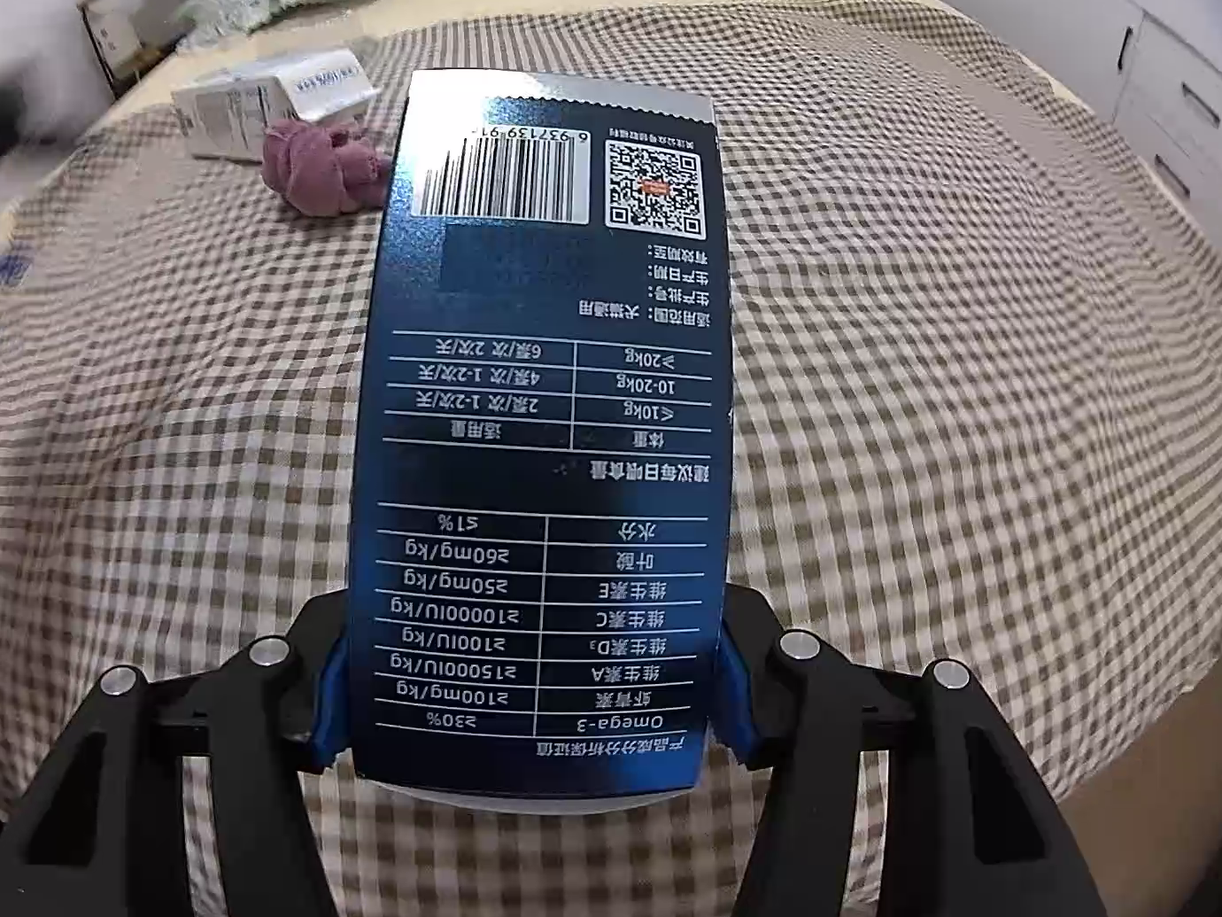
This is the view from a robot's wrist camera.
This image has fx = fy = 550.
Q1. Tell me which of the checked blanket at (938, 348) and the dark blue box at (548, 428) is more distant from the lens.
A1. The checked blanket sits farther back.

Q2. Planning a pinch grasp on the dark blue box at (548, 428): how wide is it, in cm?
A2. Maybe 6 cm.

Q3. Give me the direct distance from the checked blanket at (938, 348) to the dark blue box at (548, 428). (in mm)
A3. About 218 mm, straight-line.

